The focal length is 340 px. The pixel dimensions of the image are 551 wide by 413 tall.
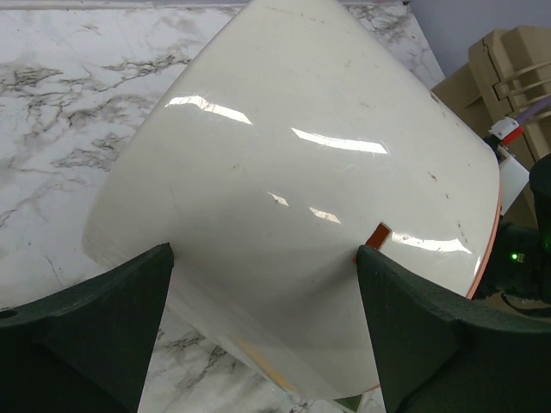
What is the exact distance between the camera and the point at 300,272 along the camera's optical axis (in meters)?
0.153

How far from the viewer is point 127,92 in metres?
0.365

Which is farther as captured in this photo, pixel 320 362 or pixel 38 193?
pixel 38 193

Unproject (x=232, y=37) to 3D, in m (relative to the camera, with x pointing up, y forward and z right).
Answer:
(0.073, 0.142, -0.020)

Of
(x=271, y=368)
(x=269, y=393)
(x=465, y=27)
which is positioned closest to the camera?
(x=271, y=368)

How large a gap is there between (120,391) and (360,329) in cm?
10.9

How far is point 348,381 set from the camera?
6.99 inches

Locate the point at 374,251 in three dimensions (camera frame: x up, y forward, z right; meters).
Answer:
(-0.016, 0.135, 0.039)

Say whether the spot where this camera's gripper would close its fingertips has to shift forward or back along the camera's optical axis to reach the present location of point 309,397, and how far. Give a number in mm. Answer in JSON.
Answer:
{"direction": "forward", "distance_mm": 48}

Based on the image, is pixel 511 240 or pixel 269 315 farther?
pixel 511 240

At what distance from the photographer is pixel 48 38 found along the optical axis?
34.1 cm

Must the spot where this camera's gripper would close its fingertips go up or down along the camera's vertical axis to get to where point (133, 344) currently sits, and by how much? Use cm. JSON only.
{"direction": "down", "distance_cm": 2.5}

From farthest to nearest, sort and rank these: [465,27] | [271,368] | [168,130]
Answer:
[465,27] → [271,368] → [168,130]

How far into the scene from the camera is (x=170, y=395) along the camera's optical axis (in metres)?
0.310

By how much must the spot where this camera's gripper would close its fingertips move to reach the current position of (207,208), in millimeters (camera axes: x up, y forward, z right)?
(20, -5, -24)

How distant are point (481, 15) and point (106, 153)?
70.8 cm

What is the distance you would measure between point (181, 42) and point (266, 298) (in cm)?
37.4

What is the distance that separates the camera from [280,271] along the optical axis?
0.501 ft

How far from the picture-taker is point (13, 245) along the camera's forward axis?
11.17 inches

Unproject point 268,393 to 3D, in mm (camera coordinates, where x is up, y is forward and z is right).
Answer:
(-193, 353, -11)

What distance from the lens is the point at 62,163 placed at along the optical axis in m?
0.317

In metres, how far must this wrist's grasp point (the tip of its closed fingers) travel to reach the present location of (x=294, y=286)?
0.022

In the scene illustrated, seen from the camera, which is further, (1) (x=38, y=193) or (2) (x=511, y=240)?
(1) (x=38, y=193)

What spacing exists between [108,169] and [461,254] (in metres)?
0.318

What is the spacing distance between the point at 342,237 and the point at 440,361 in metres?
0.081

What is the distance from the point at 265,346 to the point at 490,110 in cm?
40.4

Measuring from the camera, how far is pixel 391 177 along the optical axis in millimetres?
157
